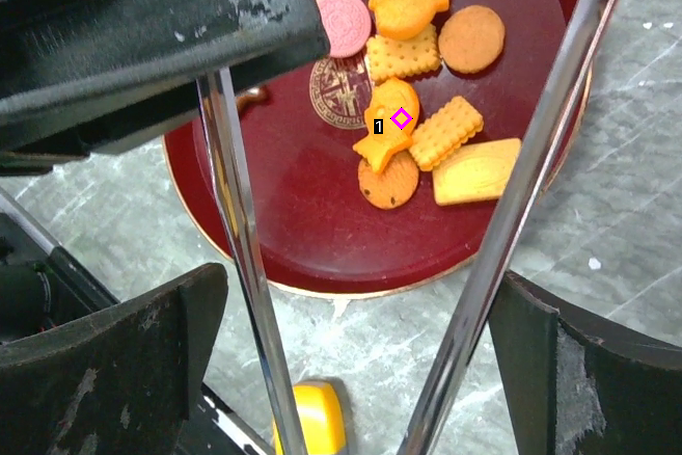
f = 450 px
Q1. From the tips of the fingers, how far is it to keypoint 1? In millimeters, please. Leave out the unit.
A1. 159

